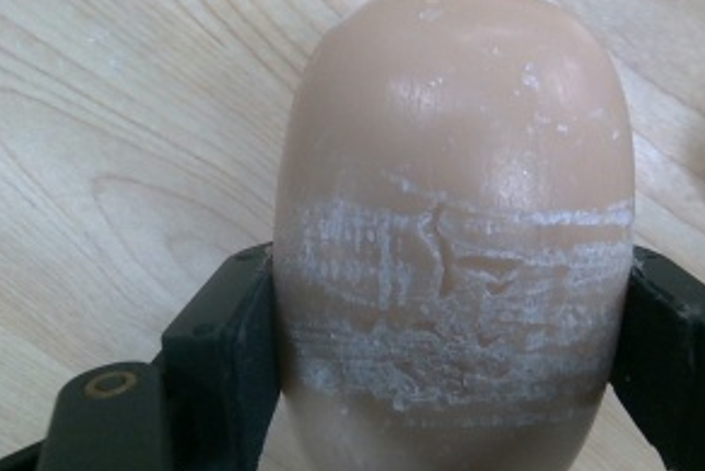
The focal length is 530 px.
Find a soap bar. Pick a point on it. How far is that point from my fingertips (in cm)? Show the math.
Where the fingertips would meet: pixel (453, 293), depth ≈ 11.2 cm
Soap bar: pixel (452, 208), depth ≈ 6.0 cm
Ahead = object depth - fingertip depth = 6.0 - 11.2 = -5.2 cm
Right of the fingertips ≈ -0.4 cm
Down from the fingertips ≈ -1.3 cm
Distance = √(ahead² + right² + down²) = √((-5.2)² + (-0.4)² + (-1.3)²) = 5.4 cm
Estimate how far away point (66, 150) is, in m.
0.12
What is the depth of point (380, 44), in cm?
6.5
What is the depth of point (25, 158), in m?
0.12
